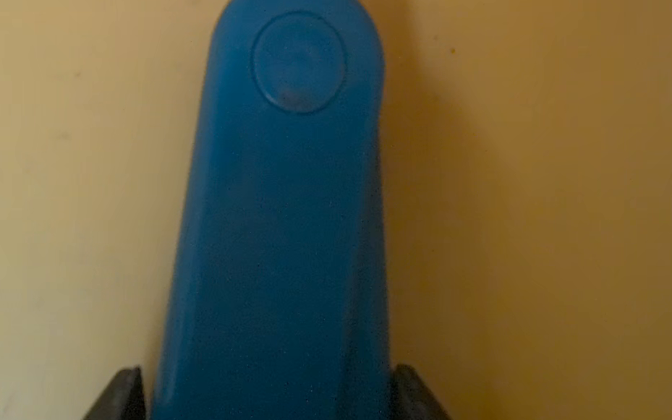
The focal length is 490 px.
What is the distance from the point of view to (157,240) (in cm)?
9.9

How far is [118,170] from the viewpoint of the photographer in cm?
9.6

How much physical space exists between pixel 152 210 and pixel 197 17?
3.9 cm

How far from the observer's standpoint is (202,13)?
0.314ft

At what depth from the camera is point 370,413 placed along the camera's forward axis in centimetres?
7.8

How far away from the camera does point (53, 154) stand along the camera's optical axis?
0.092m

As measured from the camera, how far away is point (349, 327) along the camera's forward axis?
7.5cm

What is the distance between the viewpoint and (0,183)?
9.1cm

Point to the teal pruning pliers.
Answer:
(289, 176)

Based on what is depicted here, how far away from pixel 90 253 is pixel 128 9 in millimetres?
48

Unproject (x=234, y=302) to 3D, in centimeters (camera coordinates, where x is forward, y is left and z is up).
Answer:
(7.0, 1.5, -1.2)

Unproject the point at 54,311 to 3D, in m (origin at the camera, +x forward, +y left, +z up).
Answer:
(0.096, 0.057, -0.019)

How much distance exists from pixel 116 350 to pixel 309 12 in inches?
2.92

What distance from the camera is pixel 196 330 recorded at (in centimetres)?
7.0

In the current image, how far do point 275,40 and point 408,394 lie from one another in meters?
0.057
